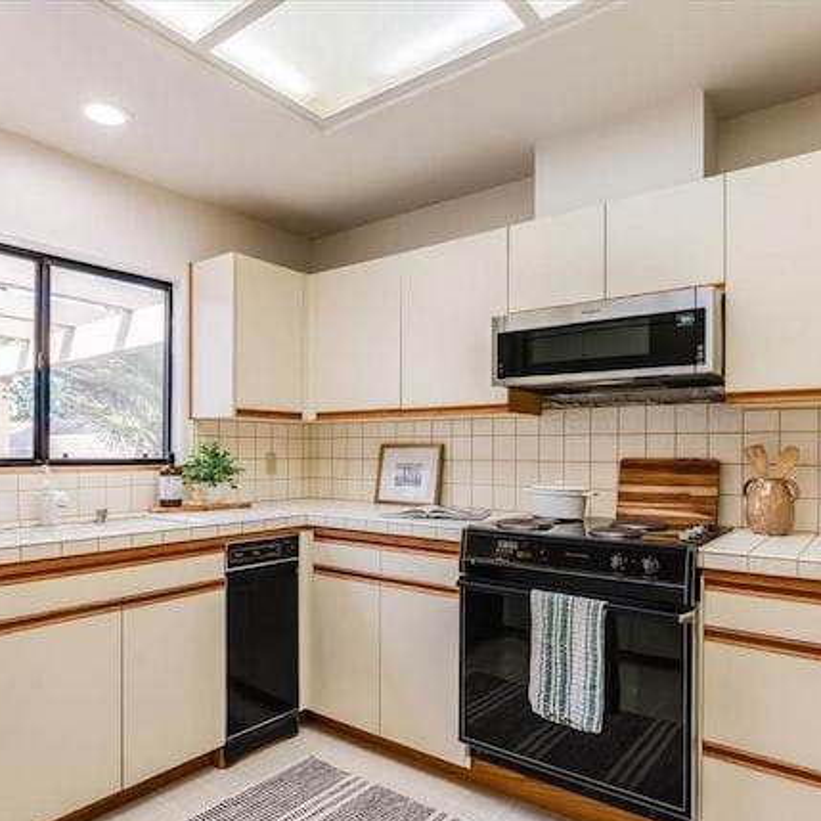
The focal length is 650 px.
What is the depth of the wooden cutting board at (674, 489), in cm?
239.8
